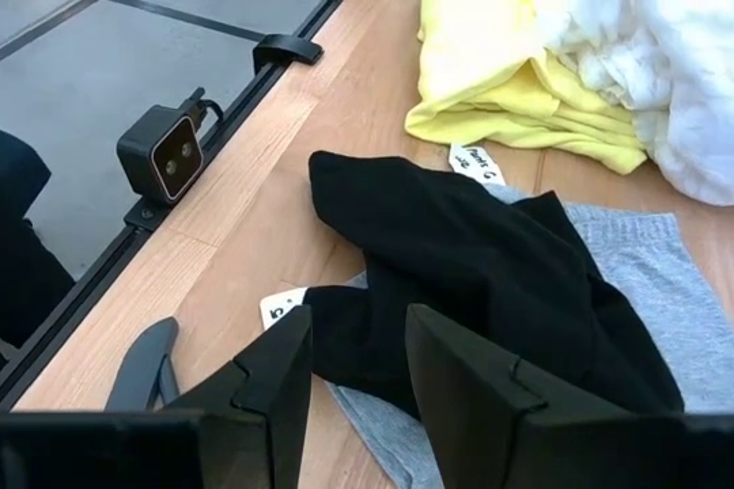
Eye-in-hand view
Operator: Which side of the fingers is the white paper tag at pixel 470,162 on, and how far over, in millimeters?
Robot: right by 108
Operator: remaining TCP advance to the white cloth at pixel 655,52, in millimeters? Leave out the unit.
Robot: 225
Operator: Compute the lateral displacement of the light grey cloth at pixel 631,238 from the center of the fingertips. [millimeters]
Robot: right by 203
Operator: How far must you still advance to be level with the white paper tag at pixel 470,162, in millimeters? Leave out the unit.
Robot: 240
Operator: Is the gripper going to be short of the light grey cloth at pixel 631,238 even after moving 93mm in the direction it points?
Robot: yes
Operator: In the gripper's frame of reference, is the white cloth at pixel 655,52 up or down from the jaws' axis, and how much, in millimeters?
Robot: up by 76
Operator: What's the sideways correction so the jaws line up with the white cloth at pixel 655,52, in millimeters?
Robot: right by 218
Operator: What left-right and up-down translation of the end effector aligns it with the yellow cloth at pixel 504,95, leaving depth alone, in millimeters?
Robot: right by 132 and up by 47
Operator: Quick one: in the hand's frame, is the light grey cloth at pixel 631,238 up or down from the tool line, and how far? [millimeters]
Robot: down by 42
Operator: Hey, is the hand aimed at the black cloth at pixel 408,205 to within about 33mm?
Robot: no
